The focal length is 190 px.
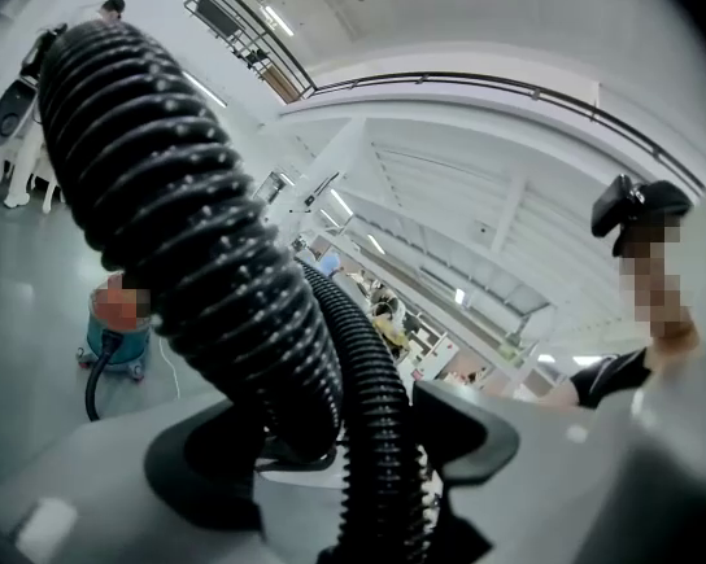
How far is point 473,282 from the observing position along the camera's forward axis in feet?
4.83

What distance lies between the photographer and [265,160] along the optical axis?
435.6cm

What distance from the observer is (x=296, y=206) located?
1.71 m

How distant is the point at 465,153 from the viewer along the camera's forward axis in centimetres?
151.6

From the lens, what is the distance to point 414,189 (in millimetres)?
2840

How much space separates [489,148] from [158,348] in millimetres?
2727

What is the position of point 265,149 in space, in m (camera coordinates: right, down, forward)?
(-2.196, -3.451, 4.191)

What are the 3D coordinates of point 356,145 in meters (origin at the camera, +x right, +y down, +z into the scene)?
(0.053, -1.414, 1.797)

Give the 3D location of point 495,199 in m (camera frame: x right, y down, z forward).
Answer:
(1.592, -0.924, 1.852)

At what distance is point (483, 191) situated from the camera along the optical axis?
1.88 metres

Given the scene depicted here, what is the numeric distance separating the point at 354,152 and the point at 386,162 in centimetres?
106.8

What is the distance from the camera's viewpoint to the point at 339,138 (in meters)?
1.74

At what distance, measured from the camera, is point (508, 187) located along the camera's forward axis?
5.122ft

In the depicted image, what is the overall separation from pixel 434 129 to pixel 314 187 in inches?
47.25

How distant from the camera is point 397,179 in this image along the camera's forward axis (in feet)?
9.48

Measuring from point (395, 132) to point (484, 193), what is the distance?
1.19 meters

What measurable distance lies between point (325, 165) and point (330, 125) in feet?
3.37
